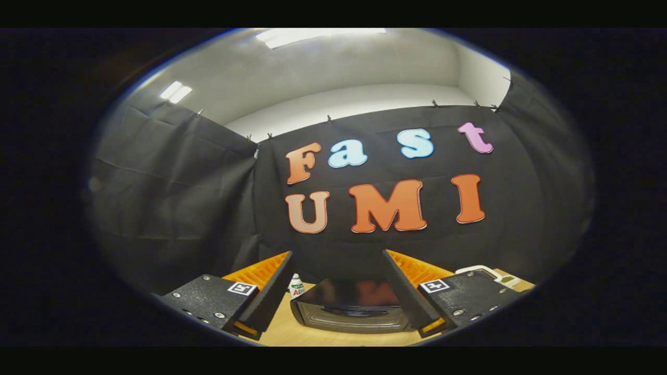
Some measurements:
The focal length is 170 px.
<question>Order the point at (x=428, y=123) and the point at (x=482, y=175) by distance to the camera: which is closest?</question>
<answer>The point at (x=482, y=175), by the look of it.</answer>
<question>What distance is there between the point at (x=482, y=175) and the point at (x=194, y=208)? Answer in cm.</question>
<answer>Around 145.8 centimeters.</answer>
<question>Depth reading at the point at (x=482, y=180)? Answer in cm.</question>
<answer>About 63.3 centimeters.</answer>
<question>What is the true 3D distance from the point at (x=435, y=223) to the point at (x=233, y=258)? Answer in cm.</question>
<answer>116.6 centimeters</answer>
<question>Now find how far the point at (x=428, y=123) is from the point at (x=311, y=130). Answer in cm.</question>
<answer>approx 72.0 centimeters</answer>
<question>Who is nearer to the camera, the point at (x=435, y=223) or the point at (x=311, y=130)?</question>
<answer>Looks like the point at (x=435, y=223).</answer>
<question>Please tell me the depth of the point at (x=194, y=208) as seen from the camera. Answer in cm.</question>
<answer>Its depth is about 60.7 centimeters.</answer>
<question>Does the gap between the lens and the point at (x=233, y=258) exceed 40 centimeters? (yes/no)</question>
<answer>Yes.</answer>
